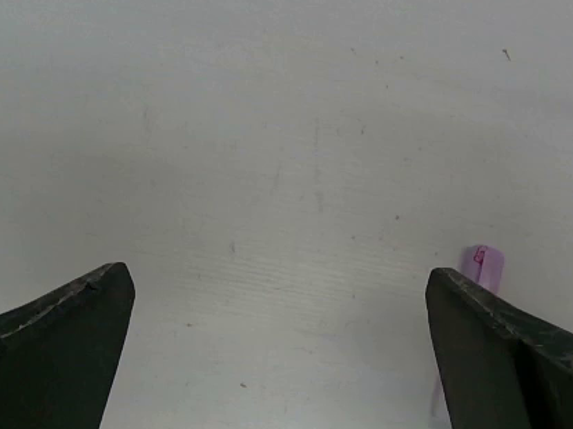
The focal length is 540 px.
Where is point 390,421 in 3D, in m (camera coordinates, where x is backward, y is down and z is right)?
(-0.332, 0.128, 0.064)

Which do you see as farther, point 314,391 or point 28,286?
point 314,391

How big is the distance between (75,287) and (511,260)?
1.068 ft

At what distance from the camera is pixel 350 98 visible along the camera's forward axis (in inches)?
14.60

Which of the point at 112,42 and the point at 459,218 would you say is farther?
the point at 459,218

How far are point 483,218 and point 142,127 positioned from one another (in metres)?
0.237

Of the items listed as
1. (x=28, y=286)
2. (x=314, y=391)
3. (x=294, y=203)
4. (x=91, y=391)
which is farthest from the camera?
(x=294, y=203)

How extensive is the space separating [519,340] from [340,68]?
0.309m

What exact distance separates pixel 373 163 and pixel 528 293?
0.142m

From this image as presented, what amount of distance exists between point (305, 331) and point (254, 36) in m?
0.197

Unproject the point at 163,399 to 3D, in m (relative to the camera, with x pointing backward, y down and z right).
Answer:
(-0.305, 0.104, -0.069)

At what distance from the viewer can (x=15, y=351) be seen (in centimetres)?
9.2

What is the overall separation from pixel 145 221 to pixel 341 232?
122mm

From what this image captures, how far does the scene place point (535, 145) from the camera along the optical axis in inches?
15.73

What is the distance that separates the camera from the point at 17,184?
310 mm

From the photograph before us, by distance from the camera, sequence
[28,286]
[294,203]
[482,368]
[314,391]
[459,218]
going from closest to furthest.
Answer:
[482,368], [28,286], [314,391], [294,203], [459,218]

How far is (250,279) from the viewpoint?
330 mm

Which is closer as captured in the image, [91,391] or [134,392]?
[91,391]

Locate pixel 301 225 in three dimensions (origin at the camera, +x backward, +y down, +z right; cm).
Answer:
(-34.5, 0.7, 1.0)

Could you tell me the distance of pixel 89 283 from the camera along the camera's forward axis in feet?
0.417

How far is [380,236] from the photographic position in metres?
0.356

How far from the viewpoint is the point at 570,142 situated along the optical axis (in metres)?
0.408

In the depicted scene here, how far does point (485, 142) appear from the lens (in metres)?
0.390
